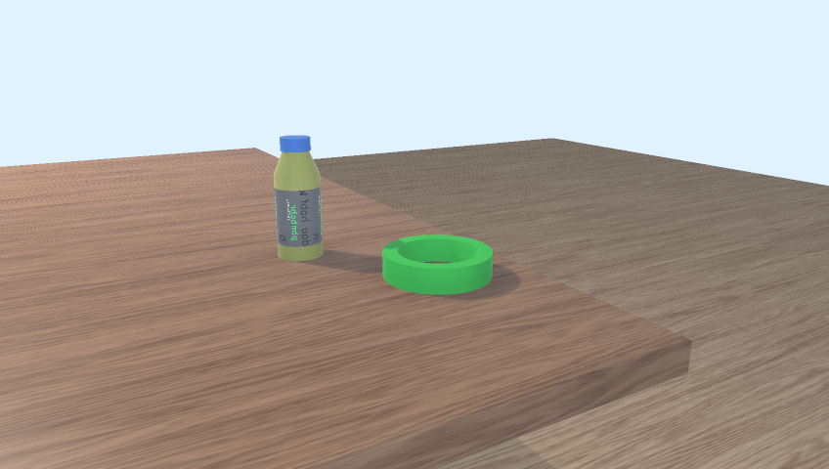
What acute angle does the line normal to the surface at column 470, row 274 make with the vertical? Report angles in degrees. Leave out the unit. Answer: 90
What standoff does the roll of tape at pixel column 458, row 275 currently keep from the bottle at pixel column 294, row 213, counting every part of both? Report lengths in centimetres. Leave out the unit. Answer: 7.8
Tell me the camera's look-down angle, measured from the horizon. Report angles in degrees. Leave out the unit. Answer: 16
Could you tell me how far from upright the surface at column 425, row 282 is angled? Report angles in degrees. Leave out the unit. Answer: 0
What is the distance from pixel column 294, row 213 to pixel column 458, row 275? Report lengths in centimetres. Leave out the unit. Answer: 18.1
